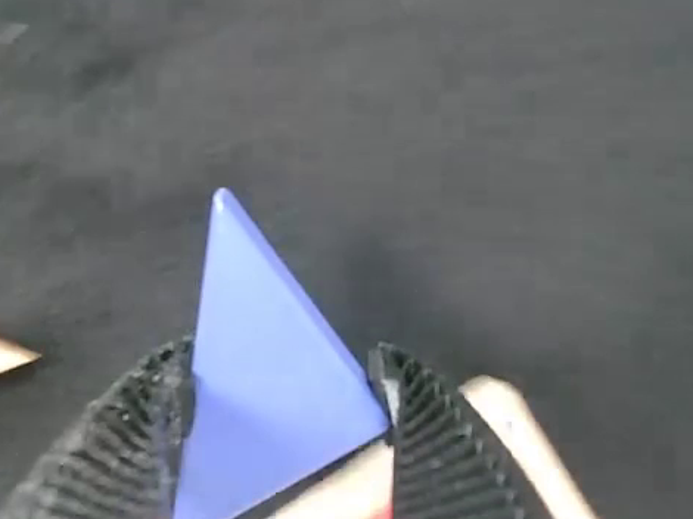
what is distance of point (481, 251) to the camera 17.9 centimeters
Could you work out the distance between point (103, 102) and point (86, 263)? 4.0 centimeters
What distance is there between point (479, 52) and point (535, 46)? 1.5 centimeters
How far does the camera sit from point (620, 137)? 18.0 centimeters
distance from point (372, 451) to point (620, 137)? 10.5 centimeters
